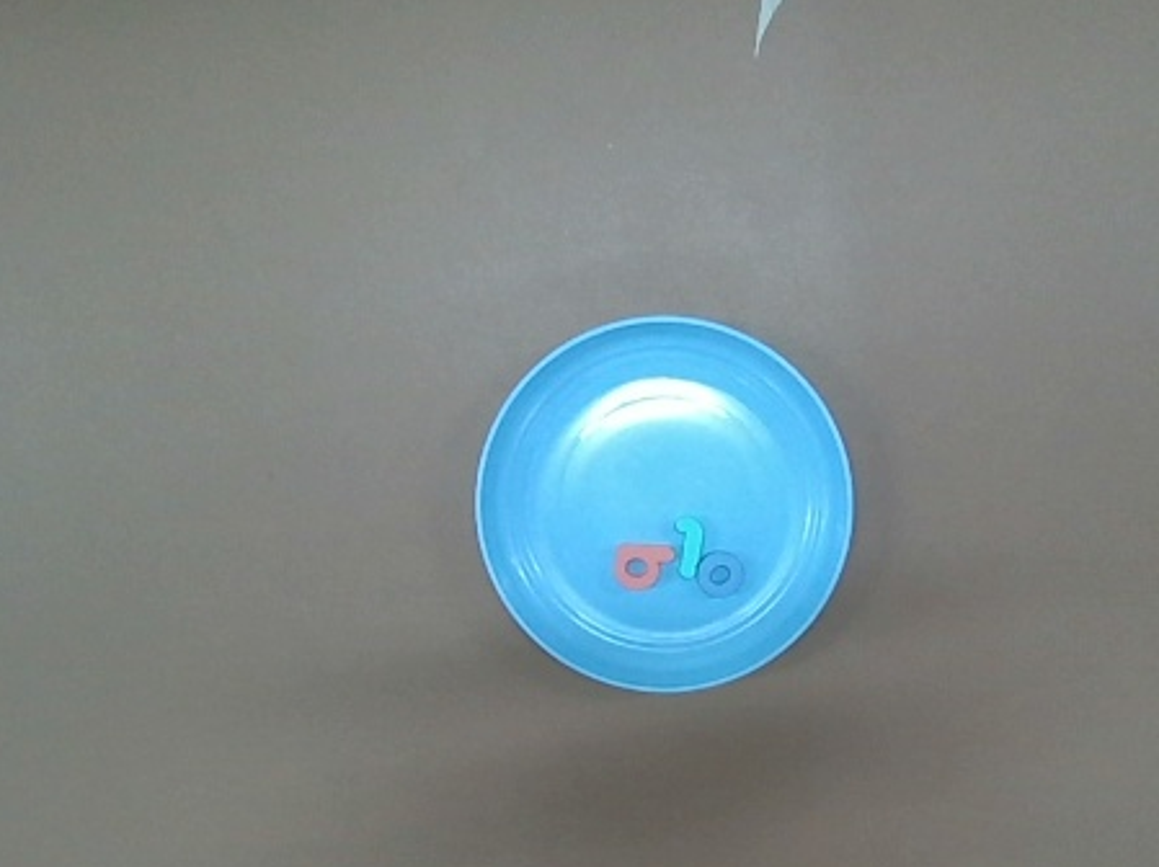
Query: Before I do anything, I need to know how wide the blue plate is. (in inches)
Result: Approximately 7.7in
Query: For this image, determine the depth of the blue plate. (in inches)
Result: Approximately 21.3in
